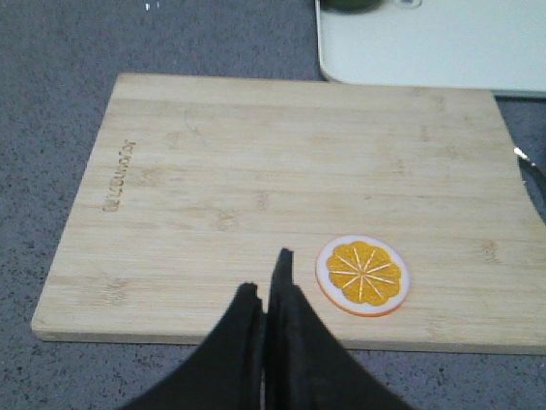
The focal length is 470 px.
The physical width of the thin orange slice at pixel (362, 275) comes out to 2in.
